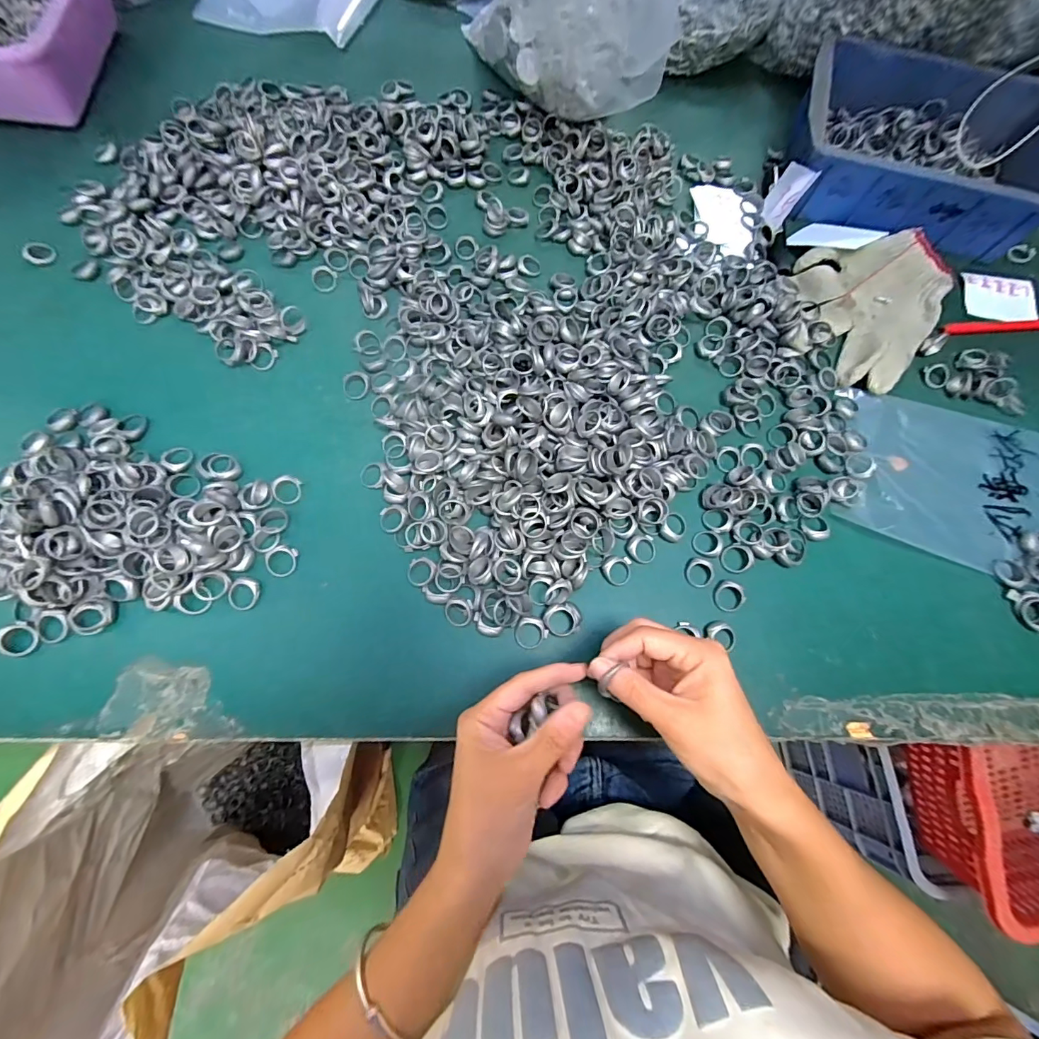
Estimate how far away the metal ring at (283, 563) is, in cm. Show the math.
Opposite edges: (264, 561), (297, 561)
Real size ≈ 2.5 cm
Size in the image = 297 - 264 = 33 px
Focal length ≈ 470 px
Distance from the camera = focal length × real size / size in the image = 470 × 2.5 / 33 = 35.6 cm
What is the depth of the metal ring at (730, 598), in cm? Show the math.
Opposite edges: (712, 596), (745, 596)
Real size ≈ 2.5 cm
Size in the image = 745 - 712 = 33 px
Distance from the camera = focal length × real size / size in the image = 470 × 2.5 / 33 = 35.6 cm
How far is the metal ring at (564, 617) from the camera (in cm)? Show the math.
Opposite edges: (542, 619), (581, 619)
Real size ≈ 2.9 cm
Size in the image = 581 - 542 = 39 px
Distance from the camera = focal length × real size / size in the image = 470 × 2.9 / 39 = 34.9 cm
